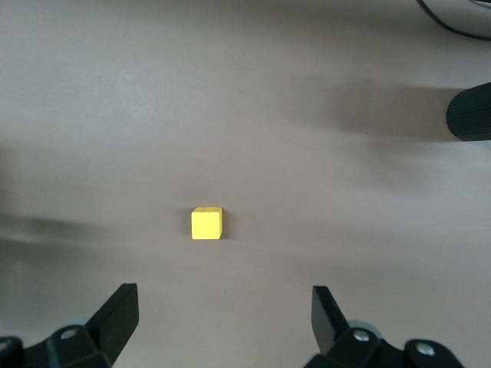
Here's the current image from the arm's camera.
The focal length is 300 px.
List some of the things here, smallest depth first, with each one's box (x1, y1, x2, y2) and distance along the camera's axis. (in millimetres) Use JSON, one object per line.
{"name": "black cylinder", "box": [447, 83, 491, 141], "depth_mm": 473}
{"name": "yellow cube", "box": [191, 207, 222, 240], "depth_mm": 524}

